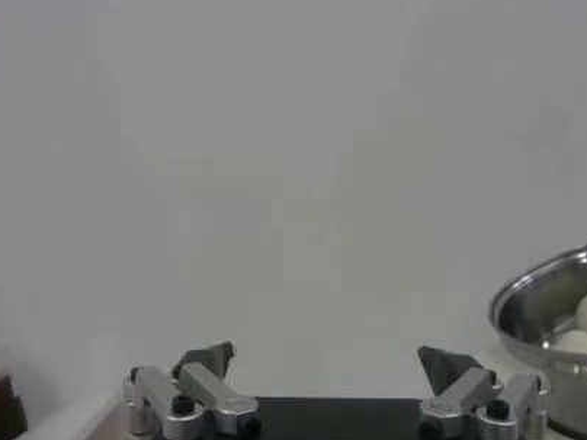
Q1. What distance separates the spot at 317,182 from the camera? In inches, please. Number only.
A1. 26.3

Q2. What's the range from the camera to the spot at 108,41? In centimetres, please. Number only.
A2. 67.8

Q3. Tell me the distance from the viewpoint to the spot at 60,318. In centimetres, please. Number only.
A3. 71.7

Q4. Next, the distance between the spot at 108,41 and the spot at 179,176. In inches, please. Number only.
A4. 8.3

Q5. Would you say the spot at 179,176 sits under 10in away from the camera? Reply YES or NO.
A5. NO

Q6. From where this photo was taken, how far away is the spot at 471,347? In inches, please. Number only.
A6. 26.5

